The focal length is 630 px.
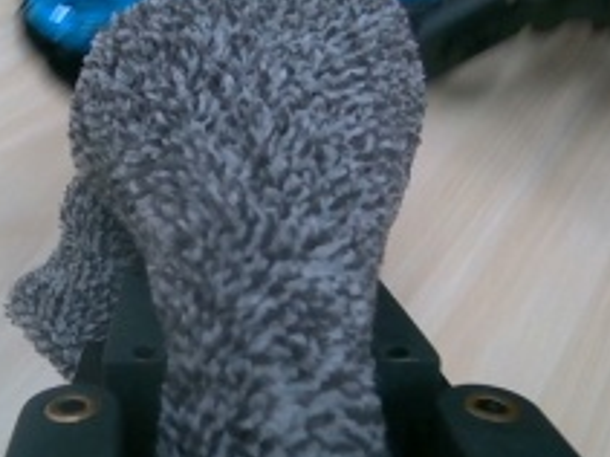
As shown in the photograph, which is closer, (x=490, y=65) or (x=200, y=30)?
(x=200, y=30)

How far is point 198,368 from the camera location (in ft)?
0.239

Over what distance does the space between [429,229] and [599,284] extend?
0.176 feet

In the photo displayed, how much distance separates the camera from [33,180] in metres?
0.170

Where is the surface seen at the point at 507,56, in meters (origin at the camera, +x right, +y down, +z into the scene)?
(0.077, -0.067, 0.269)

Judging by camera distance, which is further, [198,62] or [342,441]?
[198,62]

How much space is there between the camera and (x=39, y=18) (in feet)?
0.611

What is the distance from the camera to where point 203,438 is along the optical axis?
6.9 cm

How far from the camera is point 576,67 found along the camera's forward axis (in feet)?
0.909

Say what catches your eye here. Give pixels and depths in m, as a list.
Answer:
- grey fuzzy cloth (252, 253): 0.079 m

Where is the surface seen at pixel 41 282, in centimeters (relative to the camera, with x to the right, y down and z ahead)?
(-5.0, 1.0, 11.2)

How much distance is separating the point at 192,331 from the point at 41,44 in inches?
6.52

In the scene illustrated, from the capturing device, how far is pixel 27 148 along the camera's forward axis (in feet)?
0.578

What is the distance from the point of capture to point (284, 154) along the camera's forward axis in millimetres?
87

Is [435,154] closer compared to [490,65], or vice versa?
[435,154]

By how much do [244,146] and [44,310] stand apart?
0.052 meters

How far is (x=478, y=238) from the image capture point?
206 mm

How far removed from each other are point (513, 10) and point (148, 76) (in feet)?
0.530
